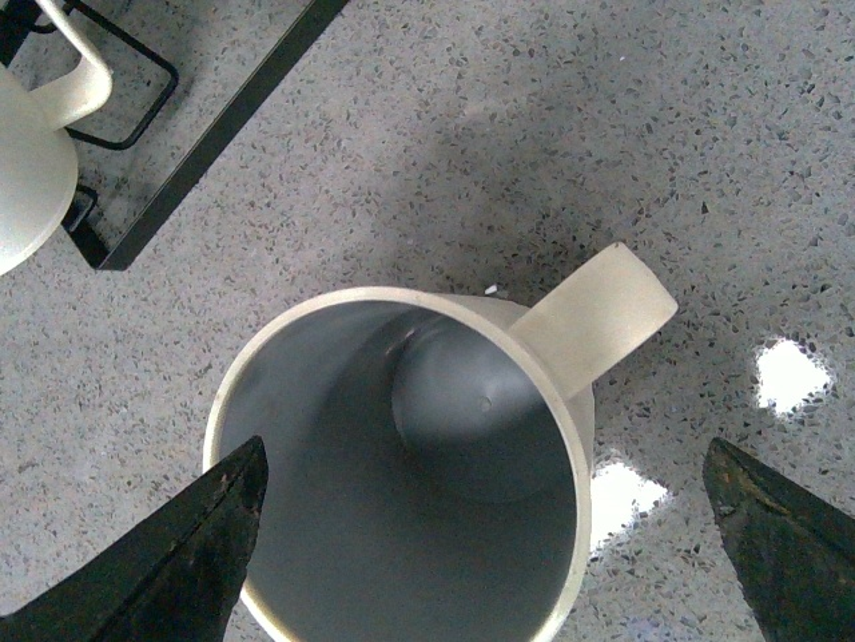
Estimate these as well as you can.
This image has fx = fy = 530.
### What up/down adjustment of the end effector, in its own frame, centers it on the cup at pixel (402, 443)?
down by 2.8in

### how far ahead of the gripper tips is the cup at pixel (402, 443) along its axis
3.1in

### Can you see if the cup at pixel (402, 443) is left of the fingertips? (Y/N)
Y

